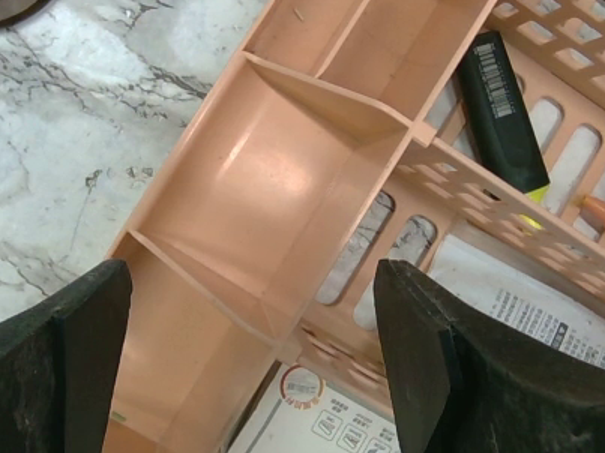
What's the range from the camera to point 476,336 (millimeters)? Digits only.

95

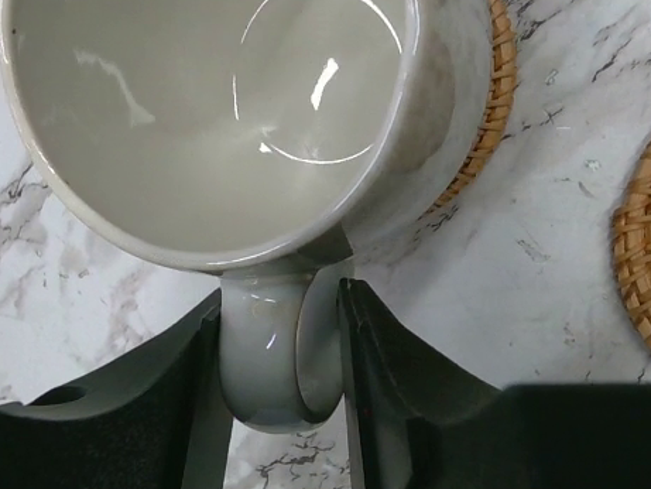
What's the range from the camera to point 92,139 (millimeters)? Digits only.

120

